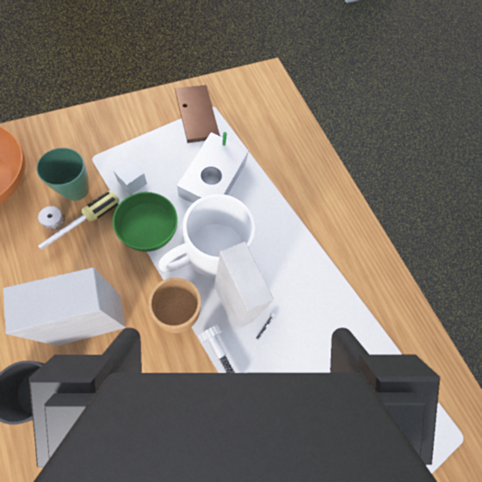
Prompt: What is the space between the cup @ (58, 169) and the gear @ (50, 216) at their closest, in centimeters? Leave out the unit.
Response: 1.6

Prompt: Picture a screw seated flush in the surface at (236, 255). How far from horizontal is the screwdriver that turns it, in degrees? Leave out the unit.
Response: 90

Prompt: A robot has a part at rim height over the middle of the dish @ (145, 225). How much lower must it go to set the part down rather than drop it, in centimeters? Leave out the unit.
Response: 2.1

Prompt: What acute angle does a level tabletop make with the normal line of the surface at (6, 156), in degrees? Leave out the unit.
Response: 59

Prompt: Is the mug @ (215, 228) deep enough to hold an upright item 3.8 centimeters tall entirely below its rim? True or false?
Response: True

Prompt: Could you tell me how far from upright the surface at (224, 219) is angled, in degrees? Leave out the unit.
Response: 1

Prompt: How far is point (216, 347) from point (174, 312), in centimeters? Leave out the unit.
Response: 6.8

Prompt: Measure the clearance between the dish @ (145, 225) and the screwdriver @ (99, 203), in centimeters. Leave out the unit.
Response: 1.1

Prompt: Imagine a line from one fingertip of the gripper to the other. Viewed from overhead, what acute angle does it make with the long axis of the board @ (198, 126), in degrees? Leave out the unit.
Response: 76

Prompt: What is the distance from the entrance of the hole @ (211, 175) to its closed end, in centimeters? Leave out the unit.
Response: 2.5

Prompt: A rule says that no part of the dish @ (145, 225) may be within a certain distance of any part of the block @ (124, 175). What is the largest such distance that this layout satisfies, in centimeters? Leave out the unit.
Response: 1.5

